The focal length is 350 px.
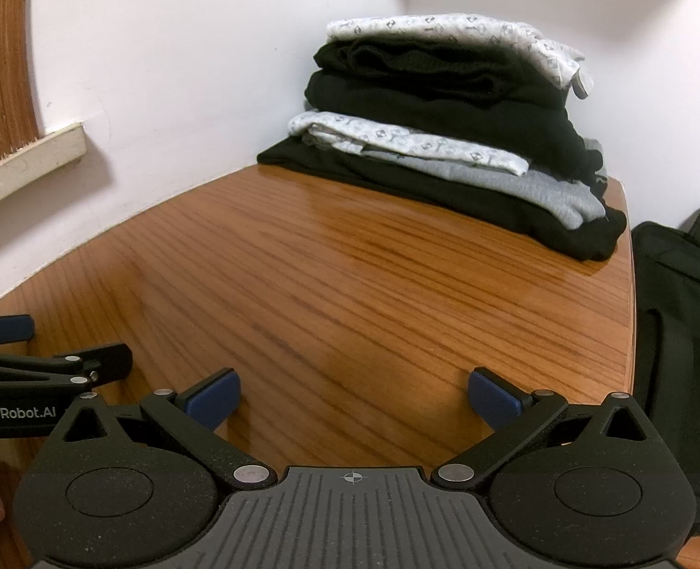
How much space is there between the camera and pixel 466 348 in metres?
0.169

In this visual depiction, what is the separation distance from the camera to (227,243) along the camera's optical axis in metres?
0.251

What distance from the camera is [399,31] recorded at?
27.8 centimetres

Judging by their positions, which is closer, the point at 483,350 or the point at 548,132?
the point at 483,350

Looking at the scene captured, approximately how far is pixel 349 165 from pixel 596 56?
43.2 cm

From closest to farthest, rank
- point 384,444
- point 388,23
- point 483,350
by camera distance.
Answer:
point 384,444 → point 483,350 → point 388,23

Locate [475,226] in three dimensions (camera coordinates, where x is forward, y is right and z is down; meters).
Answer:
(0.270, 0.103, -0.048)

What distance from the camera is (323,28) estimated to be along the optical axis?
0.374 m

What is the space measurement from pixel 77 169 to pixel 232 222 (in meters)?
0.162

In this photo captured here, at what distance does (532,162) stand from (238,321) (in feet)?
0.931

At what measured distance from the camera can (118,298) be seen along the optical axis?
0.201 metres

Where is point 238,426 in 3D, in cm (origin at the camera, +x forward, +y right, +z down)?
(13.5, -4.8, 6.0)

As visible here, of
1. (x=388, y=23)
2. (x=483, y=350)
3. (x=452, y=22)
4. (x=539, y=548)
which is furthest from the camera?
(x=388, y=23)

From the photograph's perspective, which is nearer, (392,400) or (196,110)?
(392,400)

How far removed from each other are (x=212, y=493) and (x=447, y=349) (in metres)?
0.140

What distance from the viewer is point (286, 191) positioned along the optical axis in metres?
0.324

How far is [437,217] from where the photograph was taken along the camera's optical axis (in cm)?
28.0

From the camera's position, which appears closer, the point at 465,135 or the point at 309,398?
the point at 309,398

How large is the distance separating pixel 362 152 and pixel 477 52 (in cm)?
16.3

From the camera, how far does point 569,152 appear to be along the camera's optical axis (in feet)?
0.811

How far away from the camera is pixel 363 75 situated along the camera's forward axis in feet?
1.034

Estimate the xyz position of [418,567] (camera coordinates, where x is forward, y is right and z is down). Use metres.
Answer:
(0.034, 0.009, 0.037)

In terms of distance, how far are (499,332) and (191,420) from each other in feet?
0.523
